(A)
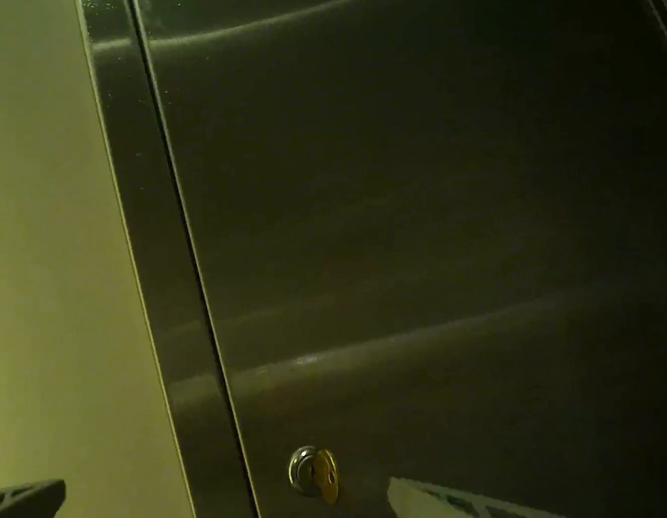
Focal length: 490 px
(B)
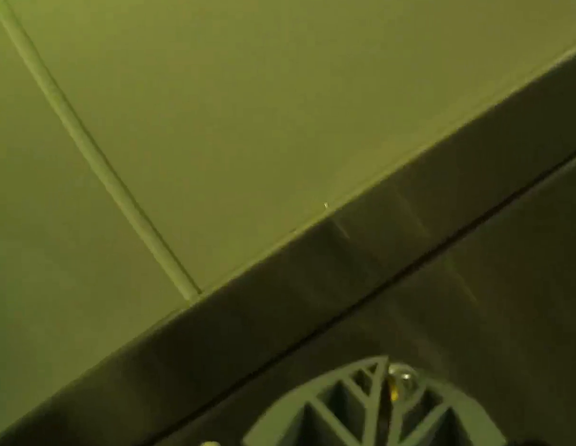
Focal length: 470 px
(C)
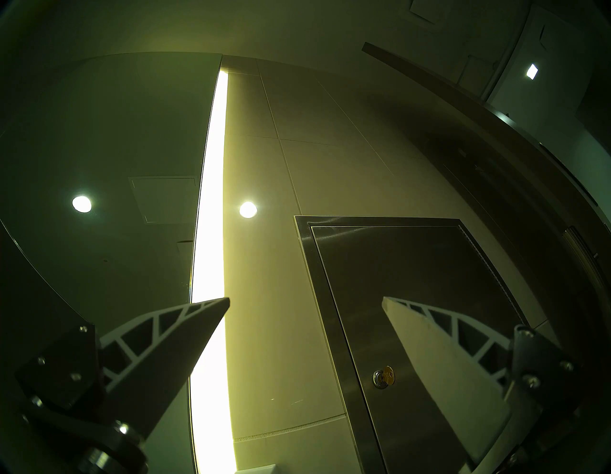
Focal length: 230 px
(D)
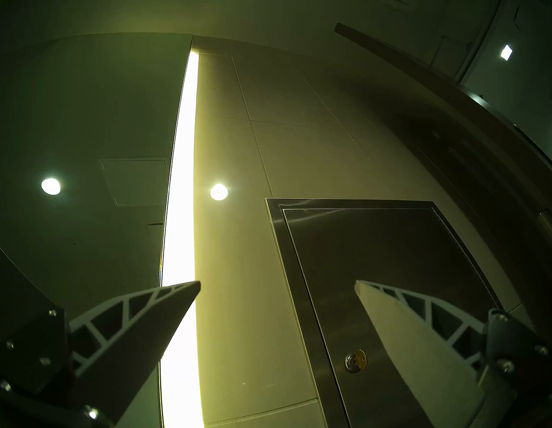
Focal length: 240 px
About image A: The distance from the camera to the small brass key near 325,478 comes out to 8.0 inches.
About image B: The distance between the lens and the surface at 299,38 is 11.7 inches.
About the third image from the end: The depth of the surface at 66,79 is 12.2 inches.
